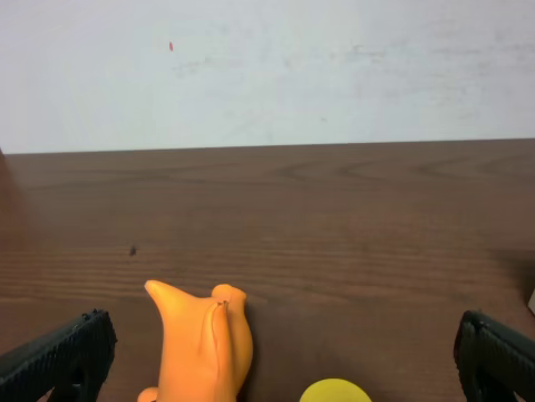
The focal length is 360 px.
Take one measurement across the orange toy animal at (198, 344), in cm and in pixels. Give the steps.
Actual span: about 5.8 cm
Opposite edges: (163, 342), (252, 347)
Span in the image = sqrt((252 - 163)^2 + (347 - 342)^2) = 89 px
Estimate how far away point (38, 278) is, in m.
0.365
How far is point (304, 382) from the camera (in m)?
0.258
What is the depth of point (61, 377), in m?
0.077
